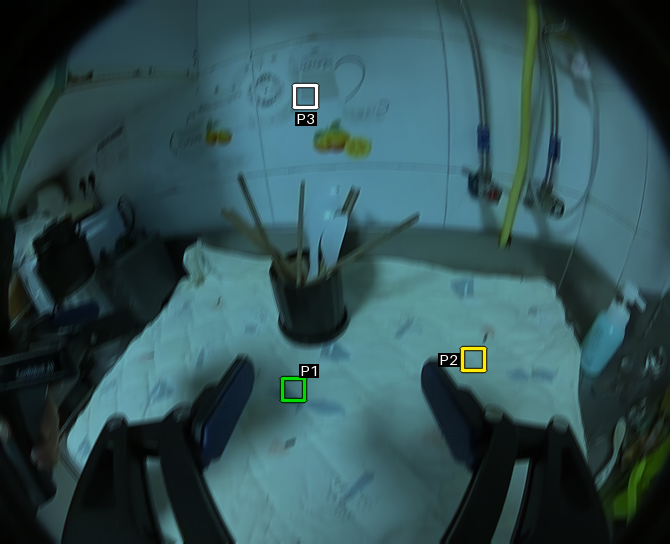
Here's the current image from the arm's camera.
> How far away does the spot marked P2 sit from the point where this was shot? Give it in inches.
I'd say 12.7 inches.
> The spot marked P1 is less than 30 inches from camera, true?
Yes
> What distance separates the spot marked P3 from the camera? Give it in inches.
Around 13.4 inches.
